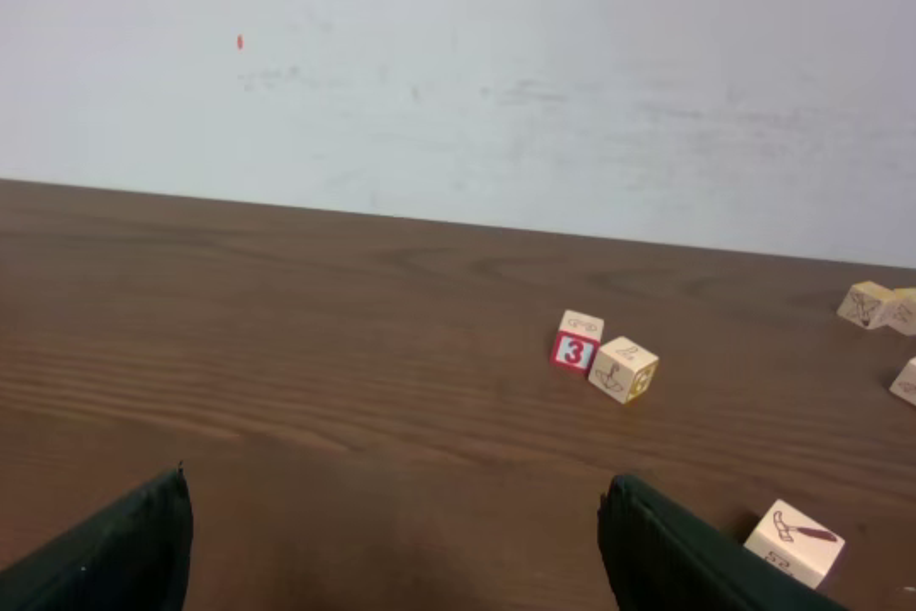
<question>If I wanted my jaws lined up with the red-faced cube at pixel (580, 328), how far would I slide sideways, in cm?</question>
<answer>Right by 13.2 cm</answer>
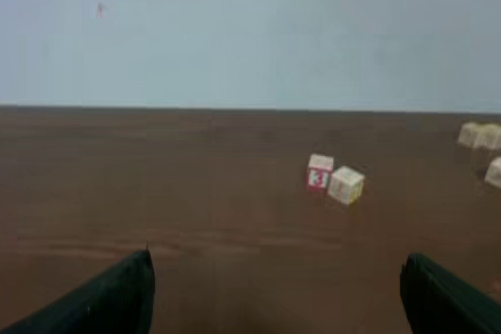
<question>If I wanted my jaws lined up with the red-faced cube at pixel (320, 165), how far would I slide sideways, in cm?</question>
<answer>Right by 5.2 cm</answer>
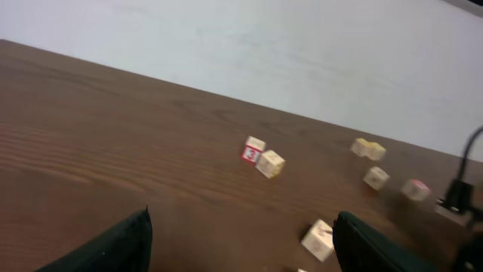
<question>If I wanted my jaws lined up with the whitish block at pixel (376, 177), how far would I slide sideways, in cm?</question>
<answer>Right by 25.3 cm</answer>
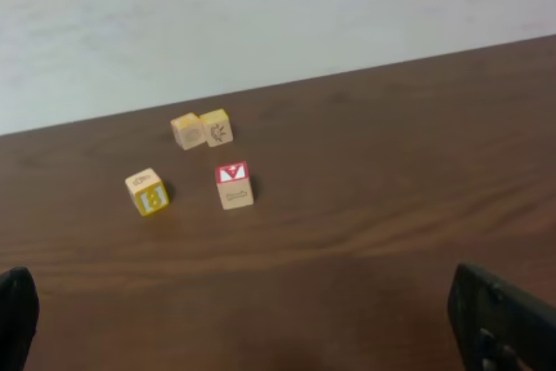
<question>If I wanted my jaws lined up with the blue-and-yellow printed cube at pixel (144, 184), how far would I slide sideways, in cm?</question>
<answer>Left by 8.7 cm</answer>
